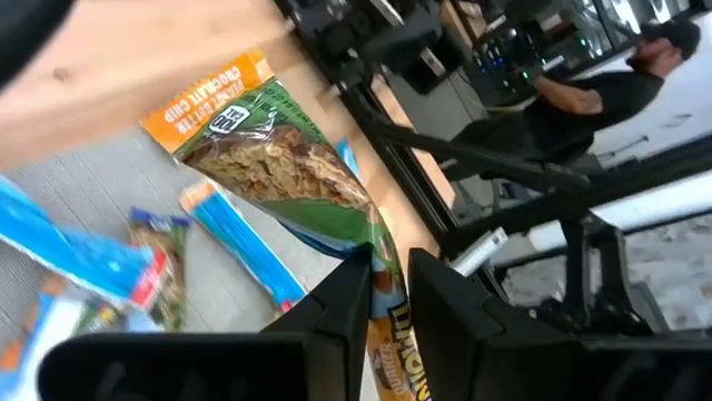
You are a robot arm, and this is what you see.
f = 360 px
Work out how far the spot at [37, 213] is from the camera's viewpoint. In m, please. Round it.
0.20
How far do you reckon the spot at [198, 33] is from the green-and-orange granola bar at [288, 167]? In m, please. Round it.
0.35
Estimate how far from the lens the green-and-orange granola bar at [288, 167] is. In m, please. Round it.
0.11
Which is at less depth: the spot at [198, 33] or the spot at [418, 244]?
spot at [198, 33]
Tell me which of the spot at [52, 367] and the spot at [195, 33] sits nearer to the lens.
spot at [52, 367]
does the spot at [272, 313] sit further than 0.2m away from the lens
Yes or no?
Yes.
